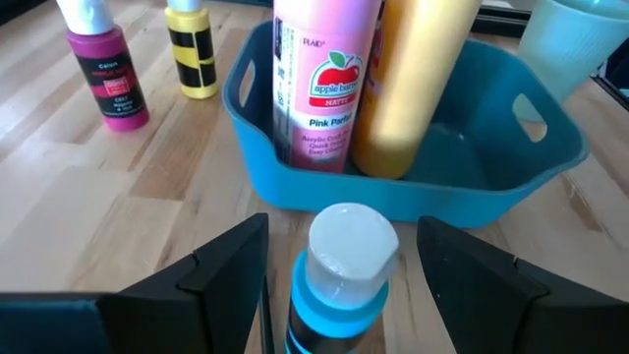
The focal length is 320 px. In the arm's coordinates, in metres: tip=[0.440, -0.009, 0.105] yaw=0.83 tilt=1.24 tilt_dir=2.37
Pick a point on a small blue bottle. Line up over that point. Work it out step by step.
Small blue bottle: at (338, 265)
Where the gripper would land: (345, 235)
Error right in the picture ≈ -0.005 m
Error up in the picture ≈ -0.021 m
Picture right, in the arm's axes = (cos(yaw), sin(yaw)) = (cos(0.83), sin(0.83)) = (0.675, 0.738)
Picture up, in the arm's axes = (-sin(yaw), cos(yaw)) = (-0.738, 0.675)
Move = error right × picture right + error up × picture up = -0.005 × (0.675, 0.738) + (-0.021) × (-0.738, 0.675) = (0.012, -0.018) m
New position = tip + move = (0.440, -0.009) + (0.012, -0.018) = (0.452, -0.027) m
Distance to move = √(0.012² + (-0.018)²) = 0.022 m
Lined up before the move (within 0.02 m)? 0.022 ≥ 0.02, so no
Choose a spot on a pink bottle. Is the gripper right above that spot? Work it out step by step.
Pink bottle: at (319, 84)
Where the gripper would land: (345, 235)
Error right in the picture ≈ -0.011 m
Error up in the picture ≈ 0.074 m
Picture right, in the arm's axes = (cos(yaw), sin(yaw)) = (cos(0.83), sin(0.83)) = (0.675, 0.738)
Picture up, in the arm's axes = (-sin(yaw), cos(yaw)) = (-0.738, 0.675)
Move = error right × picture right + error up × picture up = -0.011 × (0.675, 0.738) + 0.074 × (-0.738, 0.675) = (-0.062, 0.042) m
New position = tip + move = (0.440, -0.009) + (-0.062, 0.042) = (0.378, 0.033) m
Distance to move = √((-0.062)² + 0.042²) = 0.075 m
Lined up (within 0.02 m)? 0.075 ≥ 0.02, so no
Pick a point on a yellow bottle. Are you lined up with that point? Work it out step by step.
Yellow bottle: at (408, 84)
Where the gripper would land: (345, 235)
Error right in the picture ≈ 0.042 m
Error up in the picture ≈ 0.108 m
Picture right, in the arm's axes = (cos(yaw), sin(yaw)) = (cos(0.83), sin(0.83)) = (0.675, 0.738)
Picture up, in the arm's axes = (-sin(yaw), cos(yaw)) = (-0.738, 0.675)
Move = error right × picture right + error up × picture up = 0.042 × (0.675, 0.738) + 0.108 × (-0.738, 0.675) = (-0.051, 0.104) m
New position = tip + move = (0.440, -0.009) + (-0.051, 0.104) = (0.389, 0.095) m
Distance to move = √((-0.051)² + 0.104²) = 0.116 m
Lined up (within 0.02 m)? 0.116 ≥ 0.02, so no
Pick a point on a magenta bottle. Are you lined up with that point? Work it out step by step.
Magenta bottle: at (103, 64)
Where the gripper would land: (345, 235)
Error right in the picture ≈ -0.157 m
Error up in the picture ≈ 0.145 m
Picture right, in the arm's axes = (cos(yaw), sin(yaw)) = (cos(0.83), sin(0.83)) = (0.675, 0.738)
Picture up, in the arm's axes = (-sin(yaw), cos(yaw)) = (-0.738, 0.675)
Move = error right × picture right + error up × picture up = -0.157 × (0.675, 0.738) + 0.145 × (-0.738, 0.675) = (-0.213, -0.018) m
New position = tip + move = (0.440, -0.009) + (-0.213, -0.018) = (0.227, -0.027) m
Distance to move = √((-0.213)² + (-0.018)²) = 0.214 m
Lined up (within 0.02 m)? 0.214 ≥ 0.02, so no
